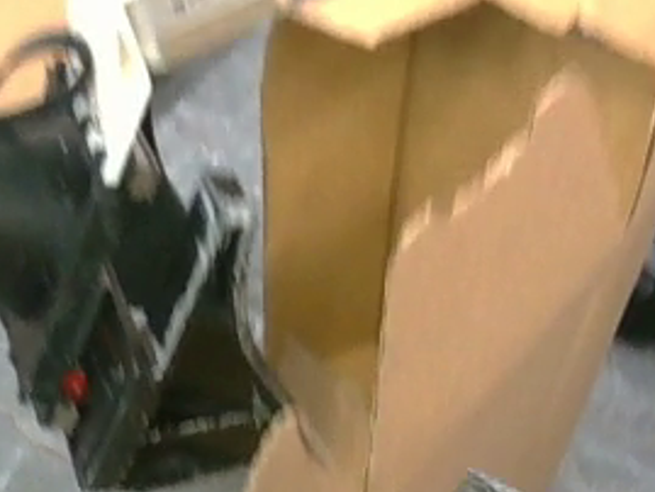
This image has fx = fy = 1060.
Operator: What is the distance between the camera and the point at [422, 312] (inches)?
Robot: I'd say 7.3in.
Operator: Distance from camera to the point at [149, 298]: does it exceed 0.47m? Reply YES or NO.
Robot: NO.
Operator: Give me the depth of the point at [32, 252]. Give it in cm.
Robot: Roughly 28.5cm from the viewpoint.
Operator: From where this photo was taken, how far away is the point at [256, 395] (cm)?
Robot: It's 31.8cm away.
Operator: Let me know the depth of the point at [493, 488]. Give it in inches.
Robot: Approximately 5.4in.
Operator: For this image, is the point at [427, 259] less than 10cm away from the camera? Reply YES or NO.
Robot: NO.
